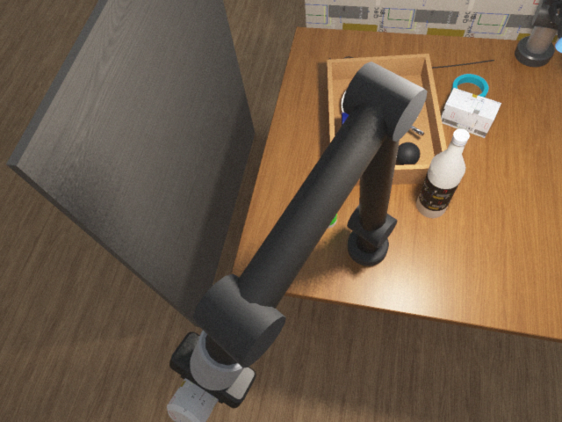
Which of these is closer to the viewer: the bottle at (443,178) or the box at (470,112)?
bottle
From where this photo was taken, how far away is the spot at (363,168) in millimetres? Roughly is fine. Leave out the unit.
564
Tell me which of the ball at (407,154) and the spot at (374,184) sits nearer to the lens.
spot at (374,184)
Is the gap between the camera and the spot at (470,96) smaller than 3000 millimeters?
yes
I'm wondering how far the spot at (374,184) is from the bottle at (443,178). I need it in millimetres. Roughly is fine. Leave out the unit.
297
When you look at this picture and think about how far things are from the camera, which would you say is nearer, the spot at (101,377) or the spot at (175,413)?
spot at (175,413)
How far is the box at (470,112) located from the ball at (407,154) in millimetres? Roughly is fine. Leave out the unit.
210
